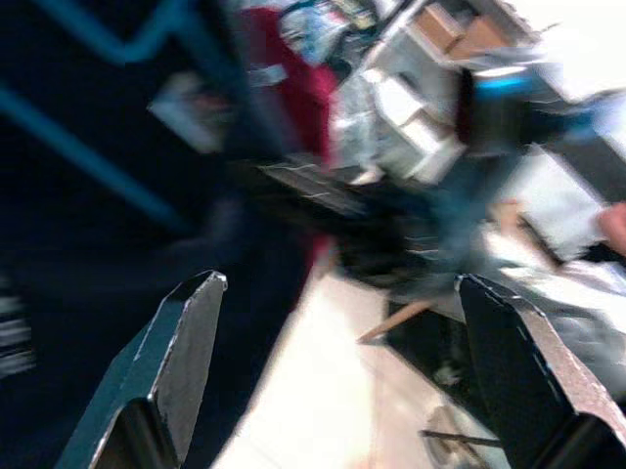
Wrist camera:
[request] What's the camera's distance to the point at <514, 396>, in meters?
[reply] It's 0.080 meters away.
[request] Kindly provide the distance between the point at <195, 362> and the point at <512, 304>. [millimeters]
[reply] Estimated: 70 millimeters.
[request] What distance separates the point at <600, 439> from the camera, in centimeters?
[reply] 6.3 centimeters, roughly.
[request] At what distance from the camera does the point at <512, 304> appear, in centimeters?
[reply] Estimated at 8.6 centimeters.
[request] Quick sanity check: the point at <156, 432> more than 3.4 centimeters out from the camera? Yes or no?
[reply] yes
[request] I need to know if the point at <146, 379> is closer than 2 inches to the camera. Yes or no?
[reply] no
